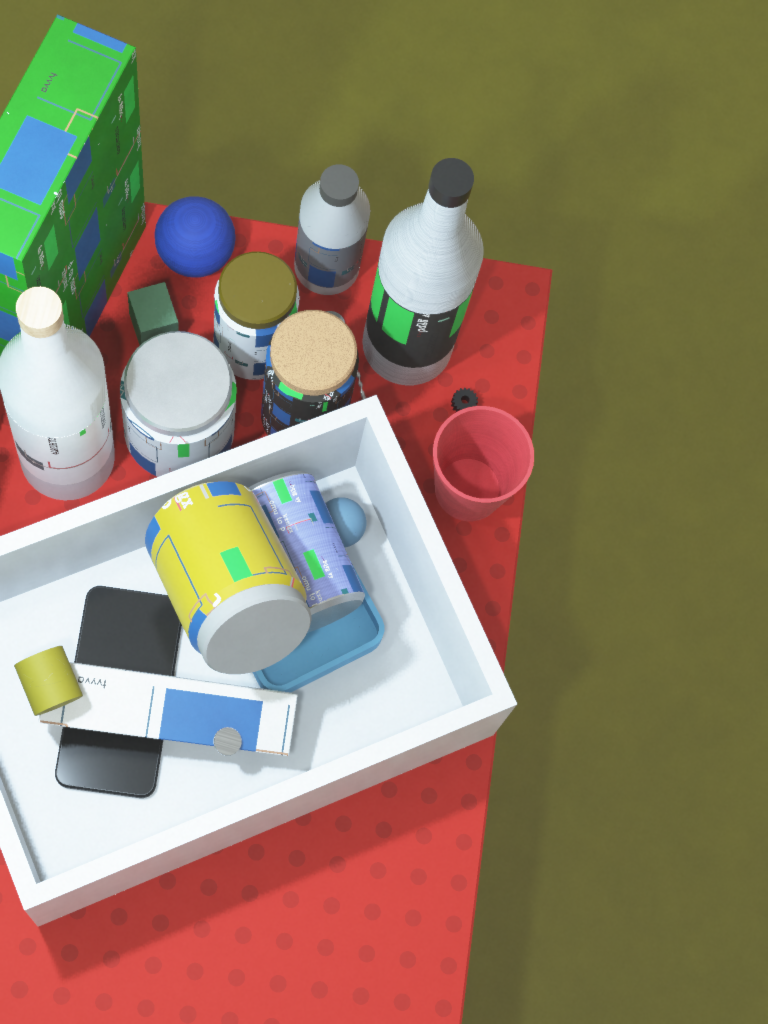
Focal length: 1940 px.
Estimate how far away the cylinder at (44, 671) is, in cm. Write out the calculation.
Physical size: about 4.3 cm
Edges: (37, 653), (59, 707)
Apparent size = sqrt((59 - 37)^2 + (707 - 653)^2) = 58 px
Depth = focal length * physical size / apparent size = 1940 * 4.3 / 58 = 143.8 cm
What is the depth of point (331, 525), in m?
1.48
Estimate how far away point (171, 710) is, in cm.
145.3
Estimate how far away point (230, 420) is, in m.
1.51
